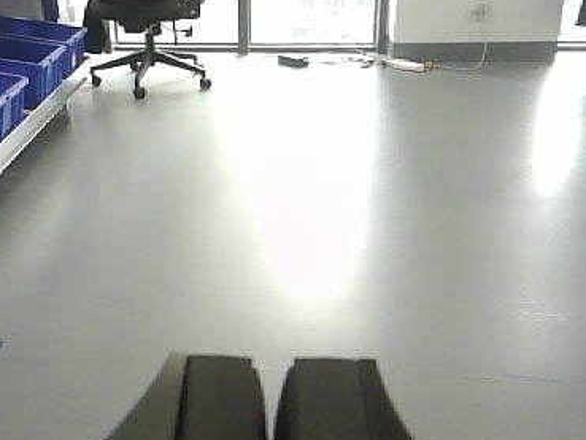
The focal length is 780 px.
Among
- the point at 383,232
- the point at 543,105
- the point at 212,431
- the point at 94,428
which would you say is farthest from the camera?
the point at 543,105

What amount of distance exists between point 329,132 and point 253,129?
12.70 inches

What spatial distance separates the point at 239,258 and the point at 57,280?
1.646 ft

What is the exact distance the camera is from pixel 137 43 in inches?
166.95

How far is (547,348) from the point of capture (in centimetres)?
181.3

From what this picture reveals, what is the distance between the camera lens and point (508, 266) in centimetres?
219.8

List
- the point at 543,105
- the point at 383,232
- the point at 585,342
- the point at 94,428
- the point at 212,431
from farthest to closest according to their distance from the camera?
the point at 543,105 → the point at 383,232 → the point at 585,342 → the point at 94,428 → the point at 212,431

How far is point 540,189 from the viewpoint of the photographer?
270.7 cm

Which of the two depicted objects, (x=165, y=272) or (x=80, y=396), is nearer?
(x=80, y=396)

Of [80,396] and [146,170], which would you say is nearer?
[80,396]

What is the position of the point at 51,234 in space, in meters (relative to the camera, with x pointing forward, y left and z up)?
(2.338, 0.731, -0.043)

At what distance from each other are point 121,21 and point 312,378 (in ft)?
12.764

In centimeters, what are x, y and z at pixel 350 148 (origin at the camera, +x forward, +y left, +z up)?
(310.7, -22.3, 28.2)

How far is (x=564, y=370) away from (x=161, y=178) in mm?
1564

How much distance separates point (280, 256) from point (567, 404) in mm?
887

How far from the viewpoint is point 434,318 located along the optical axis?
192.6 cm

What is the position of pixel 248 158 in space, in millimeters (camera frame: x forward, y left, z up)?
(2998, 171, 238)

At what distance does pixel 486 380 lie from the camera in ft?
5.558

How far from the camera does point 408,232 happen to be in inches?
94.29

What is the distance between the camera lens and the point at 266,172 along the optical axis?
2.853 m

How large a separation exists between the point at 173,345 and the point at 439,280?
746 mm

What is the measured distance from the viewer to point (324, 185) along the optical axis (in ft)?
8.993

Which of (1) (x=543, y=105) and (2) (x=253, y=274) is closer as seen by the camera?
(2) (x=253, y=274)
